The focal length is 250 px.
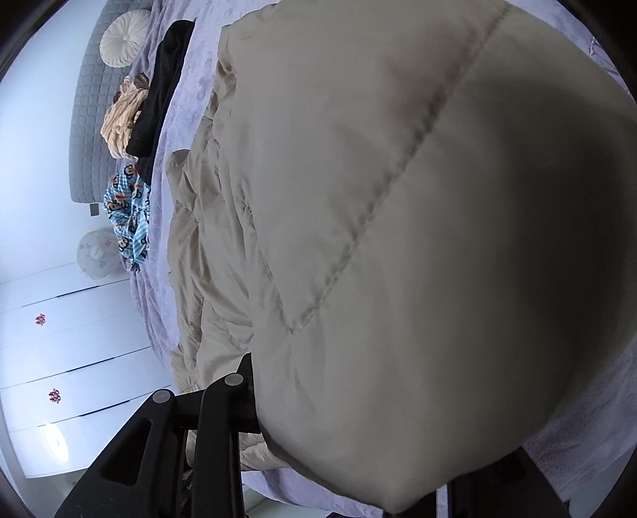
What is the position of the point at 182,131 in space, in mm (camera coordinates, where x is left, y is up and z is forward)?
(224, 246, 333)

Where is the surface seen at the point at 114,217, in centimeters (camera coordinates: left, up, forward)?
(69.4, 19.4, 64.5)

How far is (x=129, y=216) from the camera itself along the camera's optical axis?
670mm

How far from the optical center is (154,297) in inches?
30.45

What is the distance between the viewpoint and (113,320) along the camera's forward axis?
153.8cm

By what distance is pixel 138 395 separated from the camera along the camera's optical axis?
132.6 cm

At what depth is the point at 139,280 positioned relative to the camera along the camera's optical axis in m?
0.898

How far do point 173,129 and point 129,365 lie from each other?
185.3 centimetres

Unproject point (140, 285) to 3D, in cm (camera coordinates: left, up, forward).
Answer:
(77.5, -6.0, 91.6)

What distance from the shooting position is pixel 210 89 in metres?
0.248

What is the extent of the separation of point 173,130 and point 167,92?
0.140m

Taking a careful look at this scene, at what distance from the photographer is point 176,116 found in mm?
356

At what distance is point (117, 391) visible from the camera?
1.243 m

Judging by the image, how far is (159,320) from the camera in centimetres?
77.7
